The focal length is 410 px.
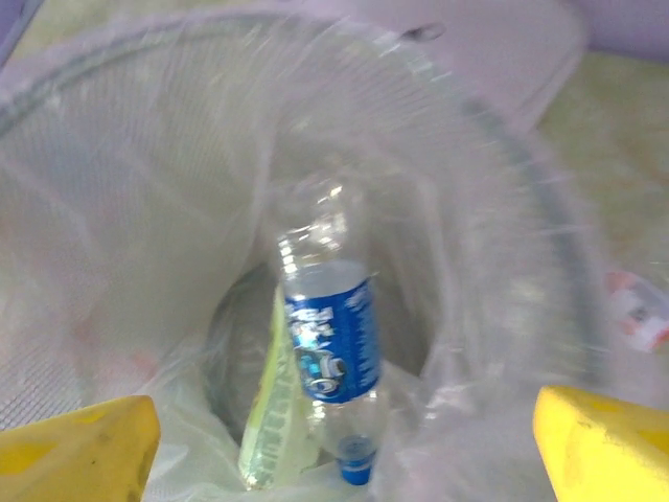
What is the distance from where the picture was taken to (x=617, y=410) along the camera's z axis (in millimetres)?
76

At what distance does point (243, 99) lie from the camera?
0.197 metres

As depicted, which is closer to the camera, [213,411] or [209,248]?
[209,248]

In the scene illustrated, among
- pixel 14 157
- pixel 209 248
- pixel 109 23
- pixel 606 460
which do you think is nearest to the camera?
pixel 606 460

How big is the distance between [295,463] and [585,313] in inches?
10.73

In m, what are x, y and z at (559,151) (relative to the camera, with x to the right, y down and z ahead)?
(0.238, -0.108, 0.432)

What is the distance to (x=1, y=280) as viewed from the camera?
0.600ft

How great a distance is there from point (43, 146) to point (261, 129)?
0.328 ft

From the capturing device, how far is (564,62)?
0.358 meters

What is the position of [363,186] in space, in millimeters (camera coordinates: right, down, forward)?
(15, -38, 238)

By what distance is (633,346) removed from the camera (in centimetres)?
32.4

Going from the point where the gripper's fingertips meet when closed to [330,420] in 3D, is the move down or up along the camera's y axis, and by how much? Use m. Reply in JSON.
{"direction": "down", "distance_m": 0.083}

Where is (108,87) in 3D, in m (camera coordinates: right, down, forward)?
(-0.102, -0.073, 0.179)

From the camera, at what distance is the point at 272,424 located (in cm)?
31.9

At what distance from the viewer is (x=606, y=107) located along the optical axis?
1.444 feet

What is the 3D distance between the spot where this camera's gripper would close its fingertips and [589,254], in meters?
0.089

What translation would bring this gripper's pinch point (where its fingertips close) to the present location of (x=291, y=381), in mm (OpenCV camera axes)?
(-38, 64, 223)

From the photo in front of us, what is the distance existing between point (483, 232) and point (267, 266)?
0.284 metres

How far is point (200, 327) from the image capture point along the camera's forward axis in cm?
37.6

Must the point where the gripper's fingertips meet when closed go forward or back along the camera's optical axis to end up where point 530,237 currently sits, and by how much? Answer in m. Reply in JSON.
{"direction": "forward", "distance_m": 0.048}

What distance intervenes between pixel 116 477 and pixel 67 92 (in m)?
0.165

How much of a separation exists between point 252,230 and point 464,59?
0.817 feet

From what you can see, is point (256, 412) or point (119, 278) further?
point (256, 412)

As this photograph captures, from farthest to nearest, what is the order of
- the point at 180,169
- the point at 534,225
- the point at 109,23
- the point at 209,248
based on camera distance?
the point at 109,23 > the point at 209,248 > the point at 180,169 > the point at 534,225

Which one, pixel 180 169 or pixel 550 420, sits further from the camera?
pixel 180 169

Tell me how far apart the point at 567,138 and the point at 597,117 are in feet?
0.140

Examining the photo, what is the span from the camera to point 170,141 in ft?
0.704
